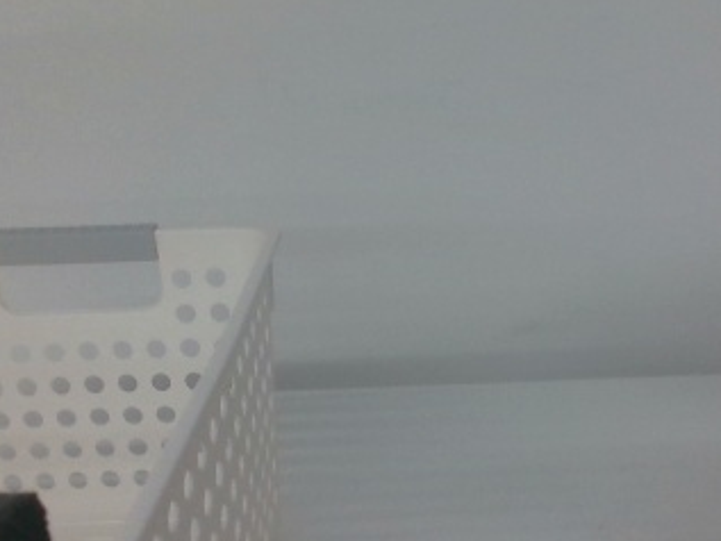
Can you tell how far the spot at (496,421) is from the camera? 55.1 cm
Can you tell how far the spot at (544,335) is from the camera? 63.0 cm
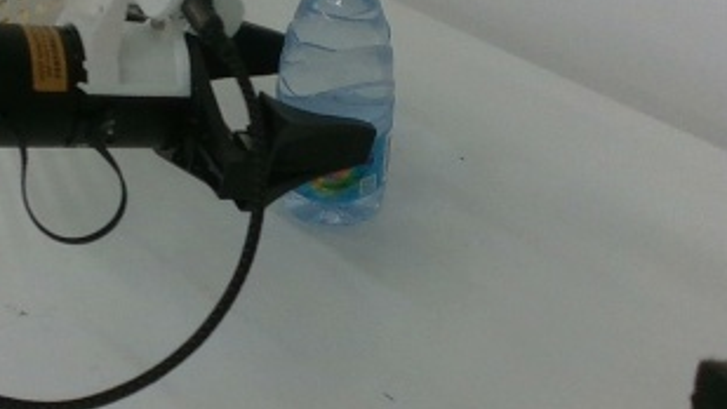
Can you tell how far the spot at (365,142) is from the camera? 53.9 cm
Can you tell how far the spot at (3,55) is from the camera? 42.7 cm
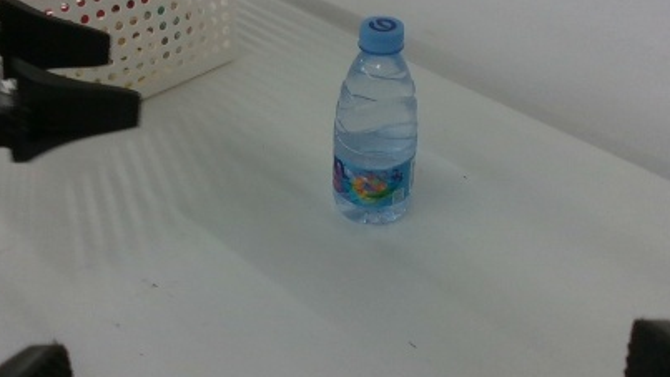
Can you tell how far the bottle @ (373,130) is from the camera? 55.5 cm
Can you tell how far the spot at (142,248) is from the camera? 58.2 cm
